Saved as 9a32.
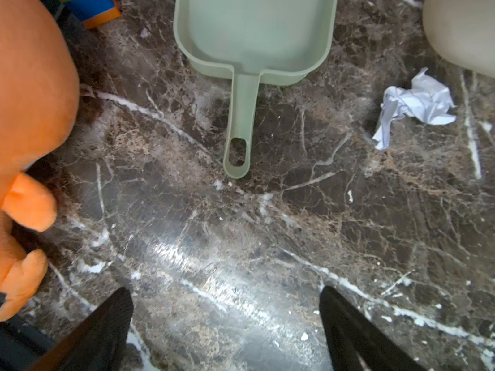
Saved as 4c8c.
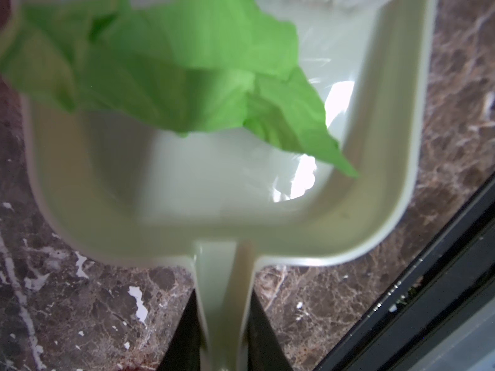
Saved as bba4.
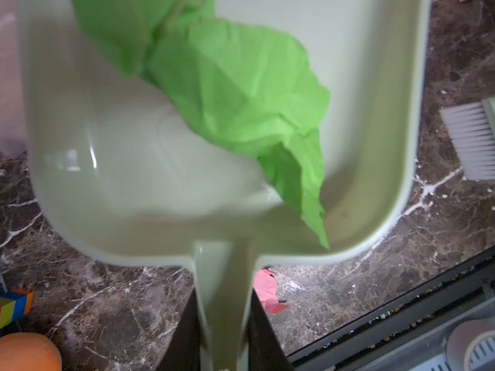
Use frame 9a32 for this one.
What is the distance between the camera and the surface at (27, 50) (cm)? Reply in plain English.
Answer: I'd estimate 10.3 cm.
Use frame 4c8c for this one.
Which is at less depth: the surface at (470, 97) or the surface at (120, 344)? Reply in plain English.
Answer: That would be the surface at (470, 97).
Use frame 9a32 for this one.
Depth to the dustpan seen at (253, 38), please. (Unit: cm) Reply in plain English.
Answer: Approximately 17.8 cm.
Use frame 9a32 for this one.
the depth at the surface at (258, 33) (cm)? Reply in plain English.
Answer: About 17.8 cm.
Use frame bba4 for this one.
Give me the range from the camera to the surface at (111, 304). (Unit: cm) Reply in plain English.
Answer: It's 32.6 cm away.
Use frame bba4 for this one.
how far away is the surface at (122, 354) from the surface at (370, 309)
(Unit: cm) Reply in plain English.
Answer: Looks like 40.0 cm.
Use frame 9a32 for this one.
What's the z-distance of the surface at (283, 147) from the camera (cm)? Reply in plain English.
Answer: It's roughly 18.6 cm from the lens.
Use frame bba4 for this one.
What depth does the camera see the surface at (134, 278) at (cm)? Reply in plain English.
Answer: 33.0 cm from the camera.
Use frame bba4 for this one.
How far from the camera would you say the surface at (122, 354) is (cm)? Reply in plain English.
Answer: Roughly 32.4 cm.
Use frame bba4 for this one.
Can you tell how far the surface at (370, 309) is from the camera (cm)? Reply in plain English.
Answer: That's 35.3 cm.
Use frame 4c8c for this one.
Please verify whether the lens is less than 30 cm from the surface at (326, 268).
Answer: Yes.
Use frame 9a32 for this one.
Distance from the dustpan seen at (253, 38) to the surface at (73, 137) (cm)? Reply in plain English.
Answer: I get 17.9 cm.
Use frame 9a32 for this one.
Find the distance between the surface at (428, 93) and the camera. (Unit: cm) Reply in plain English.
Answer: That's 17.1 cm.
